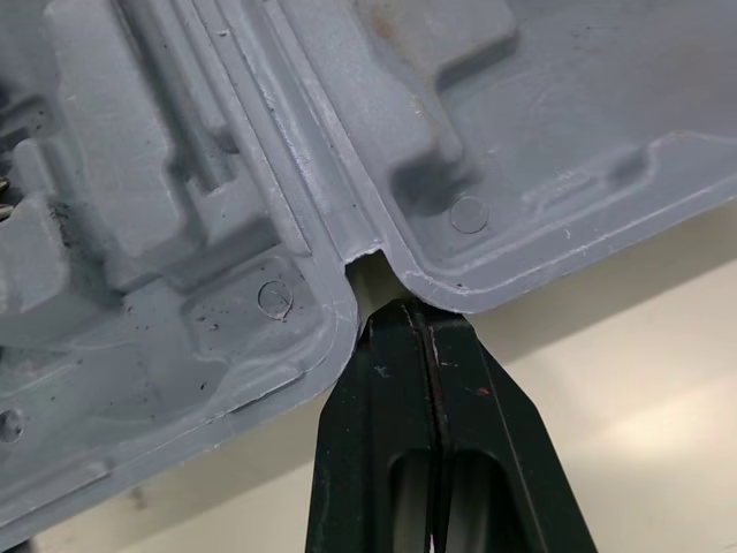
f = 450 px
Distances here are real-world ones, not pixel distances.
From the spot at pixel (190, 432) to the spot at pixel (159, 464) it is 0.9 centimeters.
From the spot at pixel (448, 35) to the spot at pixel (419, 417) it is 7.8 centimeters.
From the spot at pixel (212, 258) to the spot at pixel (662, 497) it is 10.8 centimeters.
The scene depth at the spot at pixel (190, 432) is 8.5 centimeters.
